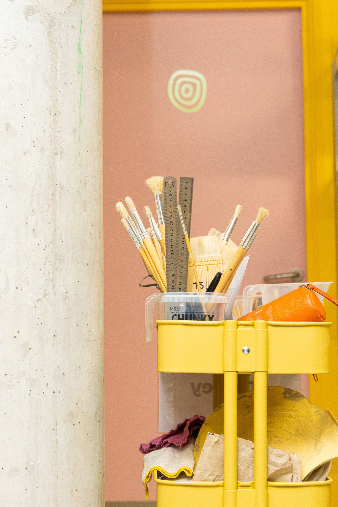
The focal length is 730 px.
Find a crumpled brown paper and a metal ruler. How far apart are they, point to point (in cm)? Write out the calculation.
Crumpled brown paper: at (245, 462), depth ≈ 118.5 cm
Metal ruler: at (171, 230), depth ≈ 128.3 cm
Difference in the image plane ≈ 39.5 cm
Depth difference = 128.3 - 118.5 = 9.8 cm
Straight-line distance = √(difference in the image plane² + depth difference²) = √(39.5² + 9.8²) = 40.7 cm
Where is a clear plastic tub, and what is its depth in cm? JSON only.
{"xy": [187, 308], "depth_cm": 124.5}
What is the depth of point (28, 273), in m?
1.220
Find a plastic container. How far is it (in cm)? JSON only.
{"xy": [273, 293], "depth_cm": 136.9}
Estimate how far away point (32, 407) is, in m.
1.208
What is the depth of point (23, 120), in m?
1.227
